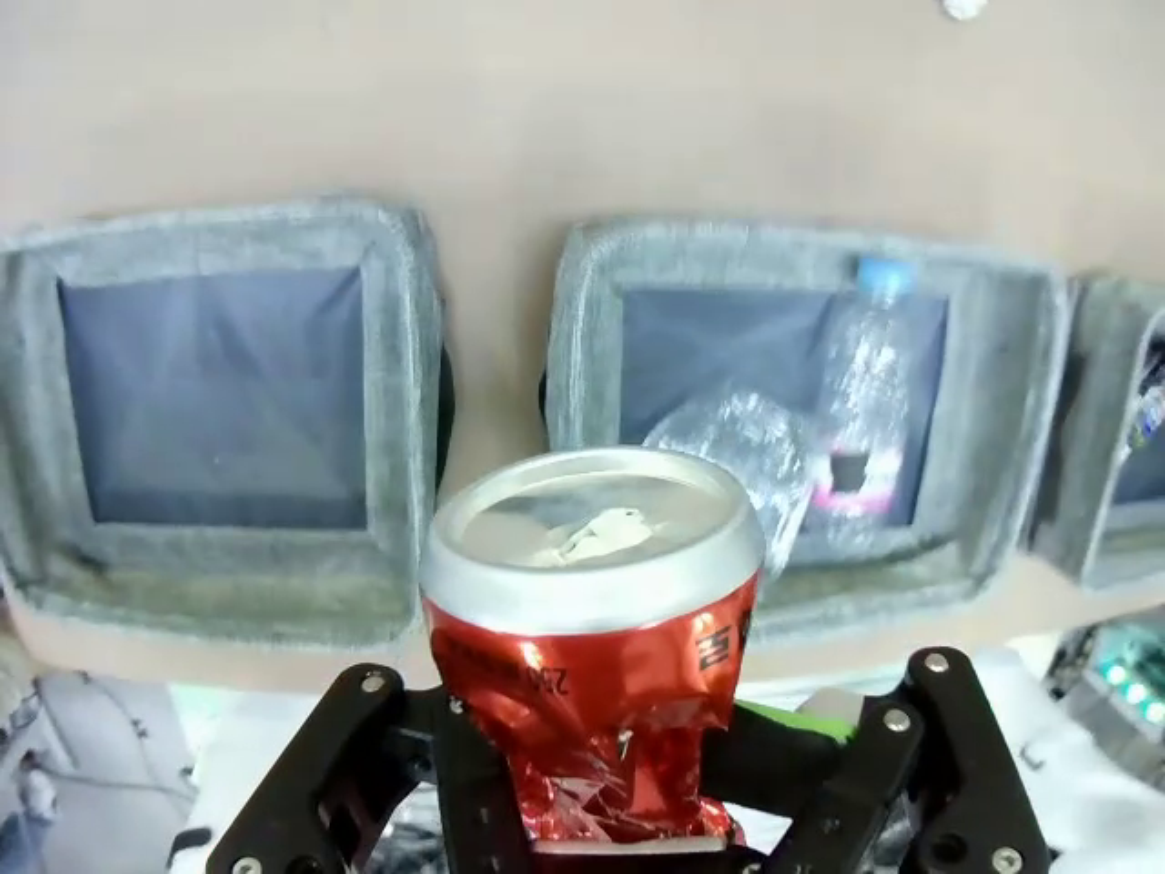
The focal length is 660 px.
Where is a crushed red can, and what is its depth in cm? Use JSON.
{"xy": [588, 578], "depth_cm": 9.1}
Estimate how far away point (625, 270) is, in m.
0.34
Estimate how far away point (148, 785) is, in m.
1.48
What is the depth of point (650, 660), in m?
0.09
